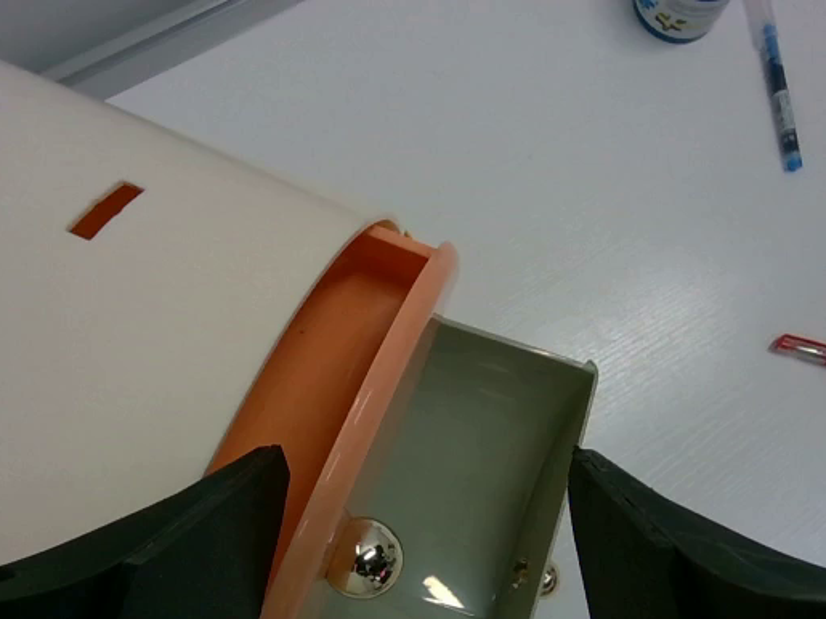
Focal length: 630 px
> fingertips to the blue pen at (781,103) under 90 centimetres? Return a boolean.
true
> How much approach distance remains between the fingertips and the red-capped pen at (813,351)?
20.3 centimetres
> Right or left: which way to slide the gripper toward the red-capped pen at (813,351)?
right
